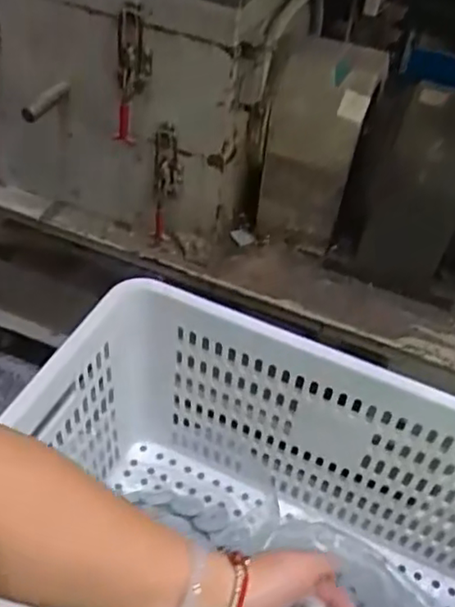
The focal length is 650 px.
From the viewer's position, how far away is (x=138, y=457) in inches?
35.81

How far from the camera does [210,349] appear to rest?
74.1 centimetres

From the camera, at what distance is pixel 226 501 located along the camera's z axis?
2.901 feet

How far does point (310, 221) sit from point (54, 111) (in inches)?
16.36

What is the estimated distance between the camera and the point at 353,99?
937 millimetres

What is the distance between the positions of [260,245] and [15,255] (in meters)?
0.70

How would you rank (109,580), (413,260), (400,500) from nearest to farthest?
(109,580)
(400,500)
(413,260)

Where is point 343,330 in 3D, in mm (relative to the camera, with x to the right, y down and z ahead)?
(168, 40, 942)

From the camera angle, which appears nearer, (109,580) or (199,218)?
(109,580)

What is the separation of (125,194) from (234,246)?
20.4cm

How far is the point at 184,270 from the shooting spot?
987 millimetres

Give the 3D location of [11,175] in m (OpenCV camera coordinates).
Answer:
(-0.350, -0.207, 1.048)

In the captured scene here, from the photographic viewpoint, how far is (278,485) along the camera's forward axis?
0.86 m

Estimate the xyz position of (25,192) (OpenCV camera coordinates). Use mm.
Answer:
(-330, -181, 1061)

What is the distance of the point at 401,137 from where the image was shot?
3.078ft

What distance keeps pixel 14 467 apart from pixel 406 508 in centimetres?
59.5

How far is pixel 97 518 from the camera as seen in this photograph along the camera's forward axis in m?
0.34

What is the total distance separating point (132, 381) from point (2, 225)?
0.84 metres

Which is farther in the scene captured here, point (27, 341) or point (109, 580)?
point (27, 341)

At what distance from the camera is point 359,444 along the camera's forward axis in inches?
29.38

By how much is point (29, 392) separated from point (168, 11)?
0.52 meters

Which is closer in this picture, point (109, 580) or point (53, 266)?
point (109, 580)

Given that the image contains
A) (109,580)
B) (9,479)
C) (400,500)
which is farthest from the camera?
(400,500)
